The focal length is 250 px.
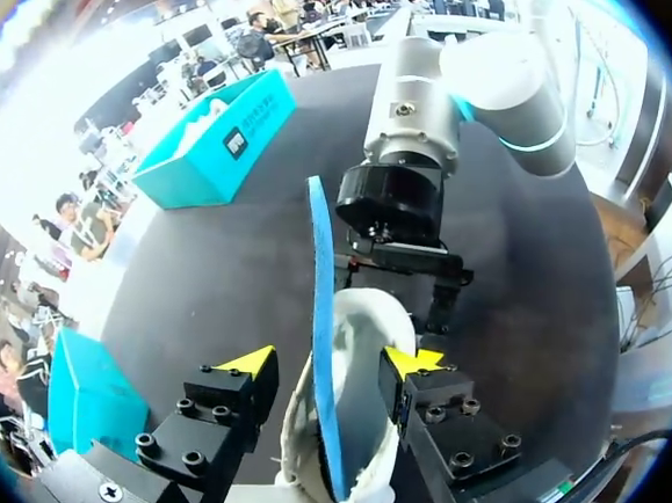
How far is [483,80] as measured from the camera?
0.485ft

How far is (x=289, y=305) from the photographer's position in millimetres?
290

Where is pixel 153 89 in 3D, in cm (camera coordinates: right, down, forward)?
(-413.6, -376.2, 351.0)

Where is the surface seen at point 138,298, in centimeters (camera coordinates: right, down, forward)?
(-42.5, 10.0, 39.7)

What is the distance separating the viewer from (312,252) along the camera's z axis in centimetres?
32.0

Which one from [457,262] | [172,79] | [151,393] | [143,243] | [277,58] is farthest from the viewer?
[172,79]

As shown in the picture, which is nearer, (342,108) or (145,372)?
(145,372)

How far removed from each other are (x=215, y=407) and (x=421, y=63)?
306 mm

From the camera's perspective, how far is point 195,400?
0.211ft

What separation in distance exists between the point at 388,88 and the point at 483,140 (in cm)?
24.3

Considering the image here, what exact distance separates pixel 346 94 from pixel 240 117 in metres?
0.293

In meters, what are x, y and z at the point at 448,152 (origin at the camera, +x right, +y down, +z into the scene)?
(0.100, -0.088, 0.188)

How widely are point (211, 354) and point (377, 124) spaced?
34.0 centimetres

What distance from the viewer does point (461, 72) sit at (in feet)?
0.533

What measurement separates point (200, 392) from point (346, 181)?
0.460 ft

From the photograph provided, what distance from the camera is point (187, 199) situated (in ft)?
1.517

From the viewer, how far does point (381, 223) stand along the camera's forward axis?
158 millimetres

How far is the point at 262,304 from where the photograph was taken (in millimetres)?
302

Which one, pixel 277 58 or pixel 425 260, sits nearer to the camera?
pixel 425 260

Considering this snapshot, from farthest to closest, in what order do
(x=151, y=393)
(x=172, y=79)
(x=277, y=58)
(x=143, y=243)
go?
(x=172, y=79) > (x=277, y=58) > (x=143, y=243) > (x=151, y=393)

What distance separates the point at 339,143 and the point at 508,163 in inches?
11.96

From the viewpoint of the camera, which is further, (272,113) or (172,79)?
(172,79)

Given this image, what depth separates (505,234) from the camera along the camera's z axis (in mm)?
249
